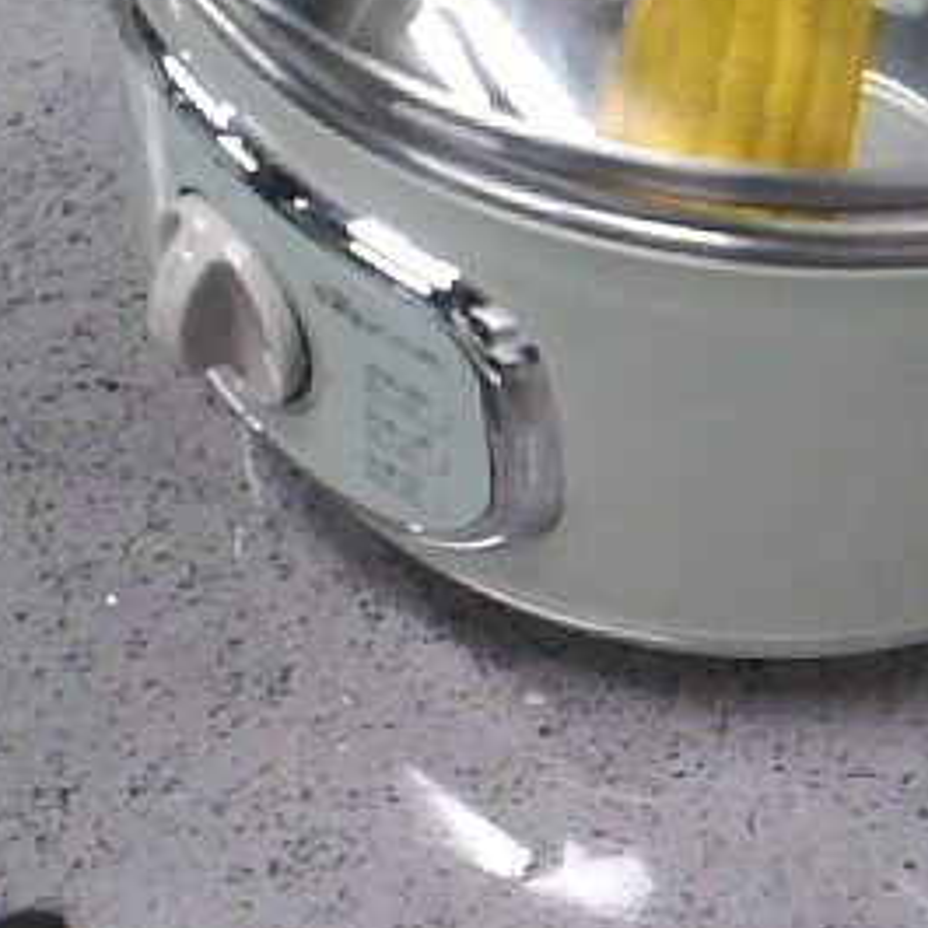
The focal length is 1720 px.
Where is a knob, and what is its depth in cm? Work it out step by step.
Pixel: (222, 309)
Opposite edges: (163, 250), (304, 392)
Size in the image = sqrt((304 - 163)^2 + (392 - 250)^2) = 200 px
Real size ≈ 3.5 cm
Depth = focal length * real size / size in the image = 1720 * 3.5 / 200 = 30.1 cm
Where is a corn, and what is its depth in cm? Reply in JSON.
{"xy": [744, 47], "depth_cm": 31.8}
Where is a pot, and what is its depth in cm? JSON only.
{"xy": [663, 397], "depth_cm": 26.3}
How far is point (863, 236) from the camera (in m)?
0.237
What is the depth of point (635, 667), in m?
0.355
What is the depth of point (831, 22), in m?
0.328
